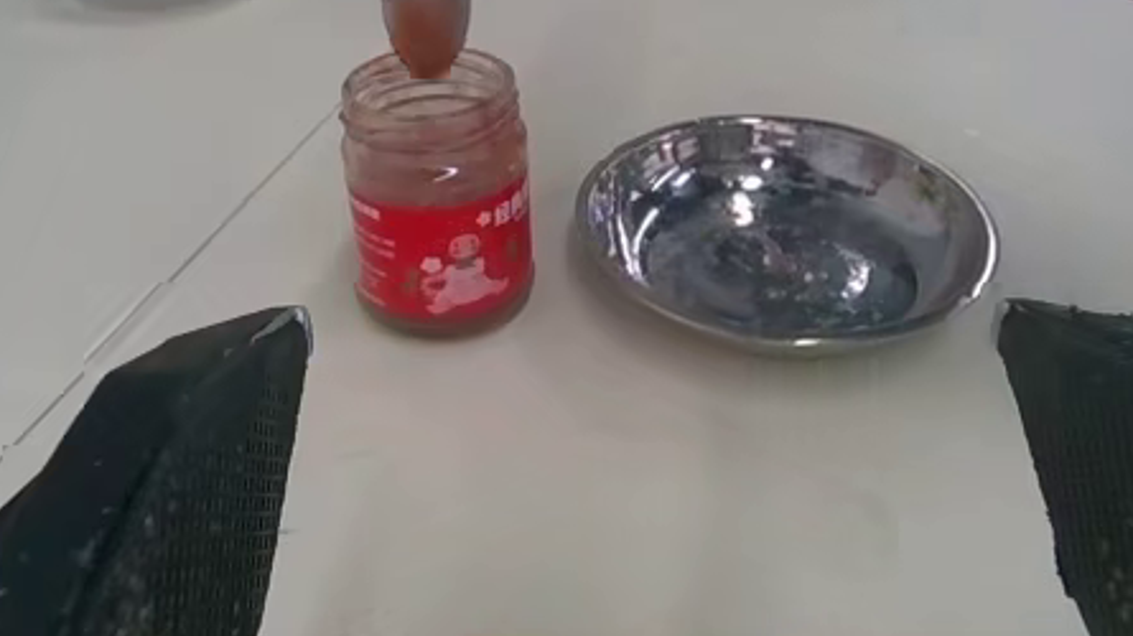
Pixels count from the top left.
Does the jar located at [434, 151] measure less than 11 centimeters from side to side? yes
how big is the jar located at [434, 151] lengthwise roughly 79 millimeters
